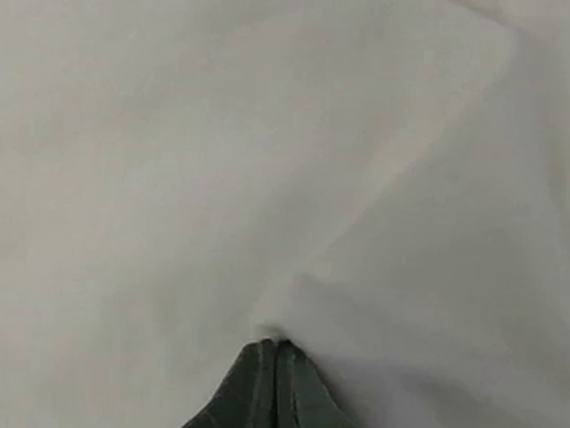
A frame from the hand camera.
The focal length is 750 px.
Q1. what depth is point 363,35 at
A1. 13.4cm

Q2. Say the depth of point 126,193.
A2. 15.2cm

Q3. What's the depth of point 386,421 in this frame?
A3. 14.4cm

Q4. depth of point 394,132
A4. 13.5cm

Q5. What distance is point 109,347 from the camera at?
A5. 16.0cm

